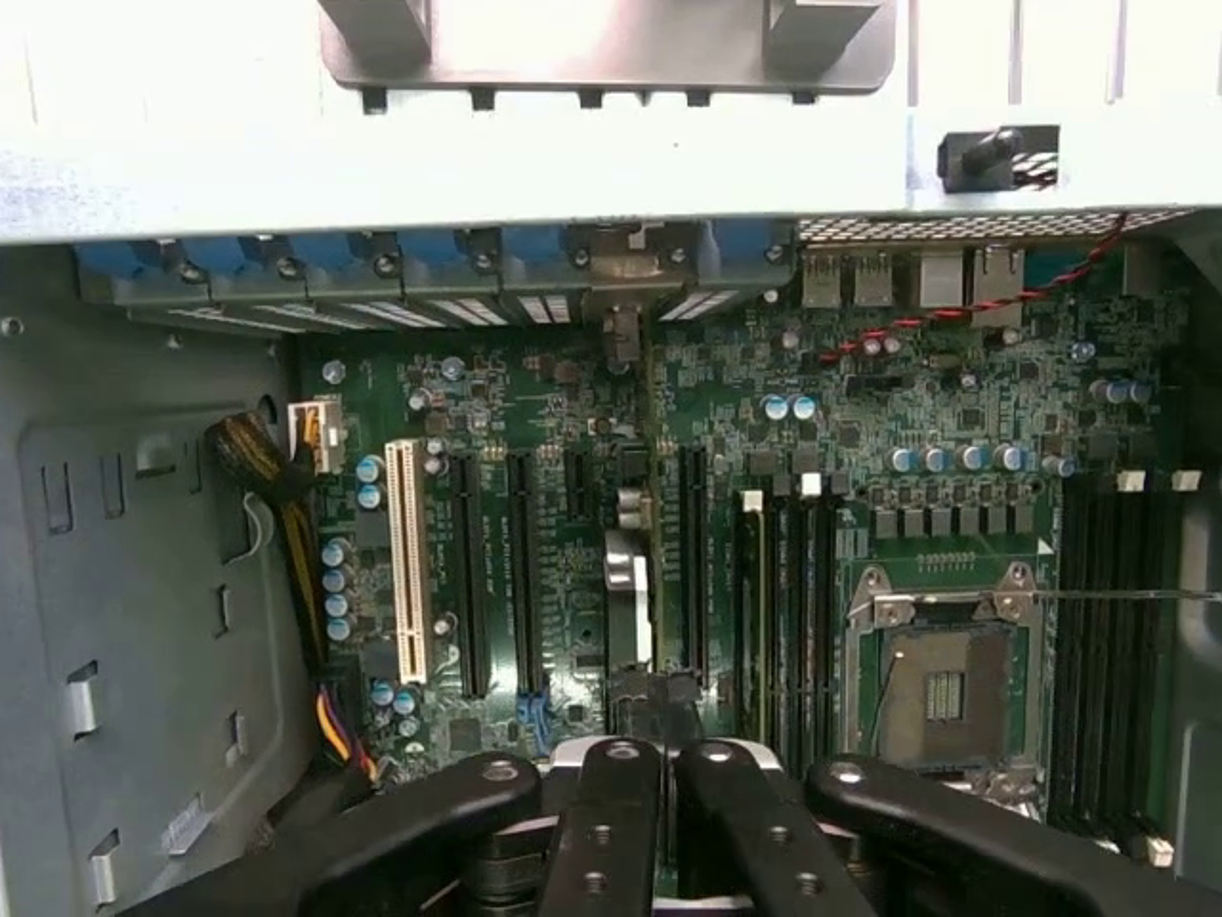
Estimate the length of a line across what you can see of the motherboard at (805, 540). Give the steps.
True span ≈ 32.0 cm
Opposite edges: (320, 525), (1173, 552)
Span in pixels = √((1173 − 320)² + (552 − 525)²) = 853 px
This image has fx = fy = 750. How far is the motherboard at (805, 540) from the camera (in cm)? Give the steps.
Depth = focal length × true span ÷ span in pixels = 750 × 32.0 ÷ 853 = 28.1 cm
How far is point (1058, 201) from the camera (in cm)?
12.0
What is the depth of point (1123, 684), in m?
0.286
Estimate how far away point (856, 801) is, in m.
0.095
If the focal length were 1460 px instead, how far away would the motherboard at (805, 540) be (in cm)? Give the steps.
Depth = focal length × true span ÷ span in pixels = 1460 × 32.0 ÷ 853 = 54.8 cm
